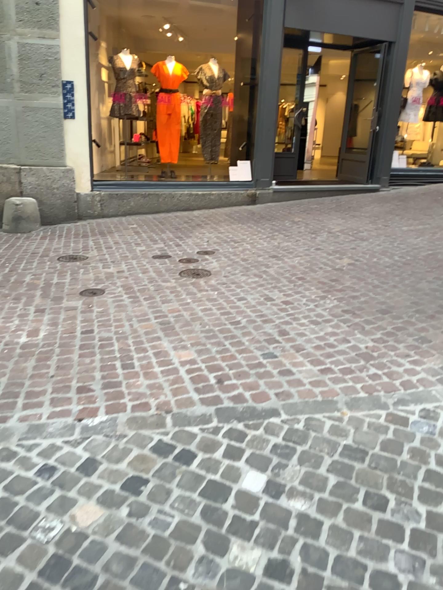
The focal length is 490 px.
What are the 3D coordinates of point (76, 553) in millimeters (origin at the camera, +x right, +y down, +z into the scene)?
(-457, 838, 1546)

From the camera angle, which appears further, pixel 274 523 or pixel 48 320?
pixel 48 320

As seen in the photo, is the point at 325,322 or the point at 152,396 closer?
the point at 152,396

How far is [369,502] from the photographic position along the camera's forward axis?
174cm

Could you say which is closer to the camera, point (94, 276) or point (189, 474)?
point (189, 474)

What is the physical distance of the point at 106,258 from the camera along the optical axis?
16.0ft

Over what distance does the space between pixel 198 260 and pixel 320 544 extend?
3362 millimetres

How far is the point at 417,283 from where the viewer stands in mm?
3938

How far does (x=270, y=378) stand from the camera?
255 cm

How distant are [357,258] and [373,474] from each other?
306 cm

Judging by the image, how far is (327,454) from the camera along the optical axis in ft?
6.50

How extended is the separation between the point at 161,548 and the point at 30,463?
2.21ft

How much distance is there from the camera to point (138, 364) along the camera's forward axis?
8.85 ft

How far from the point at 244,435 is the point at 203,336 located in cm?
104

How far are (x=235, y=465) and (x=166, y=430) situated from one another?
1.19ft

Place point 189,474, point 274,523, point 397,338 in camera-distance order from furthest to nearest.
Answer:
1. point 397,338
2. point 189,474
3. point 274,523

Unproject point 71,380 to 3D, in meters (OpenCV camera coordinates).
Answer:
(-0.77, 0.47, 2.52)

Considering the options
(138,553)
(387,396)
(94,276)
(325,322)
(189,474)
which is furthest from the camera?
(94,276)

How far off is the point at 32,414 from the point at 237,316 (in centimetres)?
154

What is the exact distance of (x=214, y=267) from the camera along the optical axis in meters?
4.48

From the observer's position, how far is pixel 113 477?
185 cm

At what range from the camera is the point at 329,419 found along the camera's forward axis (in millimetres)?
2197

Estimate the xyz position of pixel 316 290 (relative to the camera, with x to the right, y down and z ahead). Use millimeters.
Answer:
(748, 15, 3828)
